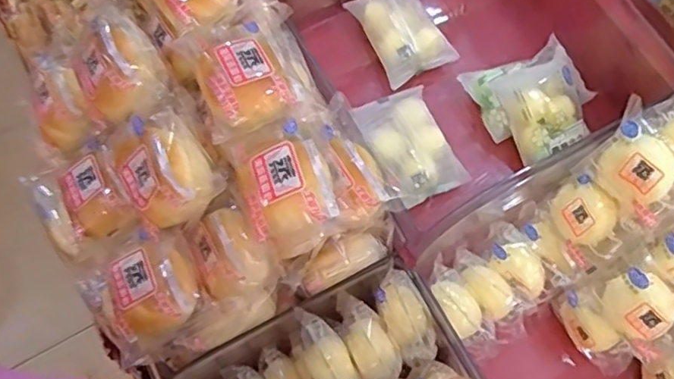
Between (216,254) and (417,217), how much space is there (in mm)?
236

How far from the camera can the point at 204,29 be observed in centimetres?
55.6

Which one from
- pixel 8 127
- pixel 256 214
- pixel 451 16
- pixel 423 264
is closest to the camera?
pixel 256 214

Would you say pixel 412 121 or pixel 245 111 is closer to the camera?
pixel 245 111

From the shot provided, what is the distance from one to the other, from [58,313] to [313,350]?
54.20 inches

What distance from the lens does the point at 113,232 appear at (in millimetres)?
558

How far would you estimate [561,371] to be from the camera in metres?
0.607

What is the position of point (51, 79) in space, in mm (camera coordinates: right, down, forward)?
(-275, -106, 607)

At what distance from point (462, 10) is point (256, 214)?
0.514 metres

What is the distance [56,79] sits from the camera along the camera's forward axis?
1.982 feet

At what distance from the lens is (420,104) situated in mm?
672

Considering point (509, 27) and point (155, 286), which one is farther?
point (509, 27)

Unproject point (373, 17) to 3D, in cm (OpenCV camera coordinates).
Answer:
(4.3, -20.1, 71.5)

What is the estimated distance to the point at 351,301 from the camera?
1.897 ft

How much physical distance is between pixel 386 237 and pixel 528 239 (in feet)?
0.444

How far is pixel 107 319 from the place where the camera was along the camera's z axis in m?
0.581

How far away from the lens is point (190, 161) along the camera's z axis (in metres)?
0.489

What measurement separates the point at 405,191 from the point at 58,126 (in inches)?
13.90

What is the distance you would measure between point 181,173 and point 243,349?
22.1 centimetres

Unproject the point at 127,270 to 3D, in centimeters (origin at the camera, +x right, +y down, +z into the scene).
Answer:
(-17.7, 6.9, 52.4)

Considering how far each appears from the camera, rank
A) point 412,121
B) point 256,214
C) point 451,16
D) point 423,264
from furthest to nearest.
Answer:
1. point 451,16
2. point 412,121
3. point 423,264
4. point 256,214

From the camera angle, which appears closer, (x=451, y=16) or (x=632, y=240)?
(x=632, y=240)

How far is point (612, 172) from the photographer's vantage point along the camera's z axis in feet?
1.670
